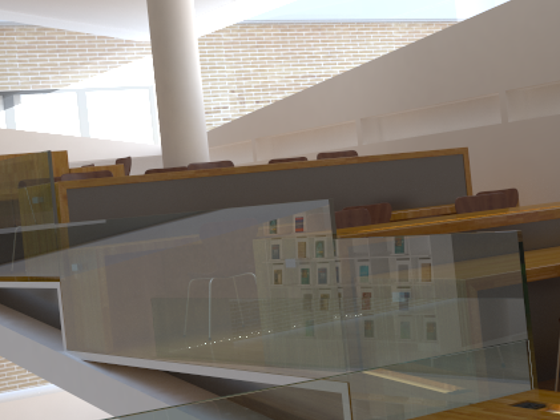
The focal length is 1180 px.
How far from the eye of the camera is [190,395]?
20.8 feet

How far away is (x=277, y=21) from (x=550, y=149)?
4642 mm

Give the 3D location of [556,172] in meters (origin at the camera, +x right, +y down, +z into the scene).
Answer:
(2.16, -0.30, 9.09)

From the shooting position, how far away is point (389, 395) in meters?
3.78

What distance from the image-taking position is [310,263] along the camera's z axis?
508cm

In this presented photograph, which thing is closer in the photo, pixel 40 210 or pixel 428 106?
pixel 40 210

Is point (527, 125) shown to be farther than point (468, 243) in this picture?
Yes

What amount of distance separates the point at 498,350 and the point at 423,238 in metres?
0.63

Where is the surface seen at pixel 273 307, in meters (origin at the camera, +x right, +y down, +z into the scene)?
(-0.03, 0.44, 5.35)

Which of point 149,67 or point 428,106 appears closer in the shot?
point 428,106

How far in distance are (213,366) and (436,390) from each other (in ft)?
7.11

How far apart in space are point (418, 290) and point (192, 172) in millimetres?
3476

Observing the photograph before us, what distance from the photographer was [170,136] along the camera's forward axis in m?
10.8

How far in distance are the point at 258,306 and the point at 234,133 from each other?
8.46m

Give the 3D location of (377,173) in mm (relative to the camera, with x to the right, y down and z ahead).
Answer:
(699, -263, 8444)

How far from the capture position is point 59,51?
48.9 ft

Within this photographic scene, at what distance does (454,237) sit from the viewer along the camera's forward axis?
4.28 meters

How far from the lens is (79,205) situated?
24.2 feet

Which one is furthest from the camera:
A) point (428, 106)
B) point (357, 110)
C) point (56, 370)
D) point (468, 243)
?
point (357, 110)

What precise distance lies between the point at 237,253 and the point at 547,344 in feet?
4.94

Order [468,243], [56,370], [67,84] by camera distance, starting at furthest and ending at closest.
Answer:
[67,84], [56,370], [468,243]

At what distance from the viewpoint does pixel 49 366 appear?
743 centimetres

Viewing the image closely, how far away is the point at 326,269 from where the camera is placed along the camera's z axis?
196 inches
